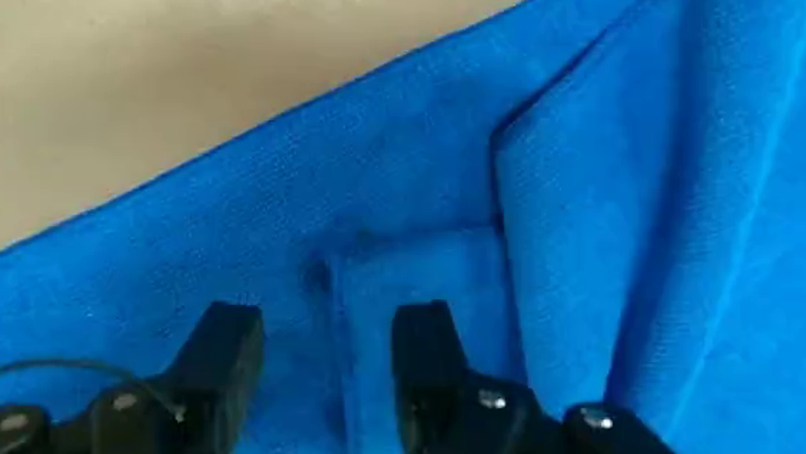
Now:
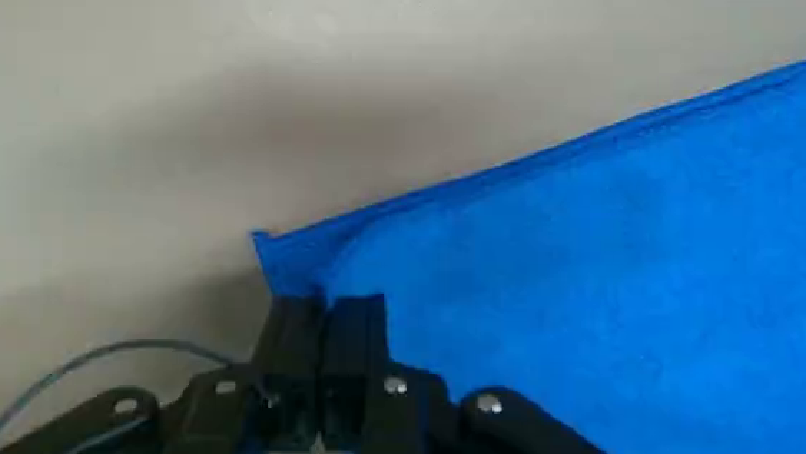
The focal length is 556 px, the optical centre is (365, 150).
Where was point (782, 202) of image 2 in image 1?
[438, 185]
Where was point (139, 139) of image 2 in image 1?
out of view
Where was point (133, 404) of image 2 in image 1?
on the gripper
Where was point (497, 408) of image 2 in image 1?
on the gripper
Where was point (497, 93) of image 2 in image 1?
[110, 114]
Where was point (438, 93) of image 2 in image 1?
[42, 122]
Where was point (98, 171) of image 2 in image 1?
out of view
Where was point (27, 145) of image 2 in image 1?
out of view
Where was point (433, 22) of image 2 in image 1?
[14, 44]
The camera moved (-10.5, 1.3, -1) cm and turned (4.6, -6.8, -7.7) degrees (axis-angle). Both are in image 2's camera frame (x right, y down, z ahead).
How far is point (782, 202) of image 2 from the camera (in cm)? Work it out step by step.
Same point in image 1: (438, 185)
Lens distortion: small
Corrected for the turn = (438, 185) rotated by (-4.6, 6.8, 7.7) degrees = (499, 246)
Parallax in x = 499 - 782 = -283 px
Pixels from centre = 499 - 365 = 134 px
Depth = (focal length * move right - pixels from centre * move ahead) / parallax = (556 * (-10.5) - 134 * (-1)) / (-283) = (-5838 - (-134)) / (-283) = -5704 / (-283) = 20.2 cm
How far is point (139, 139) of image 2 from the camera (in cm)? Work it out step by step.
Same point in image 1: out of view, so can't triangulate
Estimated depth ≈ 19.4 cm
